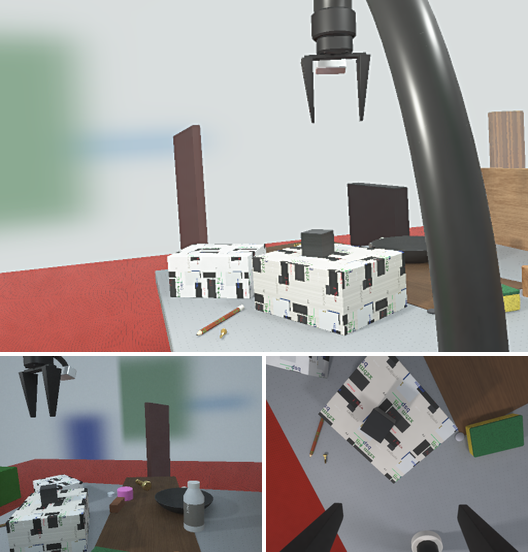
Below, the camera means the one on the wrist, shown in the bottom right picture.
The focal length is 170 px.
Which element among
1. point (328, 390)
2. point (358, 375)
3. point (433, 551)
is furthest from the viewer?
point (433, 551)

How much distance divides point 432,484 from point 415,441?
0.177 metres

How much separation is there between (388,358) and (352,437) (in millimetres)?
148

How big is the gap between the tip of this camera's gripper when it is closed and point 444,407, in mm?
325

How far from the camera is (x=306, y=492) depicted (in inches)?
55.25

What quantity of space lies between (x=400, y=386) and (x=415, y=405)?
40 millimetres

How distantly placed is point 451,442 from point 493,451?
0.296 feet

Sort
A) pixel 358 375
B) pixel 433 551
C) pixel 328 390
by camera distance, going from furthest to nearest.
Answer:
pixel 433 551 → pixel 328 390 → pixel 358 375

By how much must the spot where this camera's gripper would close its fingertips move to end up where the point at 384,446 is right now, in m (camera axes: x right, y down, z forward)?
(-0.025, -0.050, 0.214)

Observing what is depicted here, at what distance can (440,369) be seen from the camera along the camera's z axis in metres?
0.355

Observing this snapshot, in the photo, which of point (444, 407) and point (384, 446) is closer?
point (384, 446)

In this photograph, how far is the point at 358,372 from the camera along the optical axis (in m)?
0.282

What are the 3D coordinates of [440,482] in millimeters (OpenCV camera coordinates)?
(113, 73, 445)

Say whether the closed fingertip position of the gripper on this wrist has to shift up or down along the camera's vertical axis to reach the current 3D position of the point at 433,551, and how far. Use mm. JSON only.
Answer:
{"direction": "down", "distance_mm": 221}

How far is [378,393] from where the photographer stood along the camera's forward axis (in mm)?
291

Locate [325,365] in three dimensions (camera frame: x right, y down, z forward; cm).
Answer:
(-14.5, -18.1, 34.9)

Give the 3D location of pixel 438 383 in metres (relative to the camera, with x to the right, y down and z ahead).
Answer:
(0.088, -0.149, 0.365)

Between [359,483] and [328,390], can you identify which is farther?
[359,483]

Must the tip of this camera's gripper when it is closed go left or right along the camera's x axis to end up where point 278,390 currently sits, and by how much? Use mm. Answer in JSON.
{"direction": "left", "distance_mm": 267}

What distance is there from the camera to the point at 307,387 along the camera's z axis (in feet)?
1.248

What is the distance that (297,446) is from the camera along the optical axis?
0.429 m

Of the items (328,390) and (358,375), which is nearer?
(358,375)

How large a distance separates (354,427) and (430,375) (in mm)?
196

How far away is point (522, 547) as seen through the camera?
19.96 inches

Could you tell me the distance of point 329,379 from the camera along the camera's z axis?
14.66 inches

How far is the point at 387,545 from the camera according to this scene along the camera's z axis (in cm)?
52.6

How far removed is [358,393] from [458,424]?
0.231m
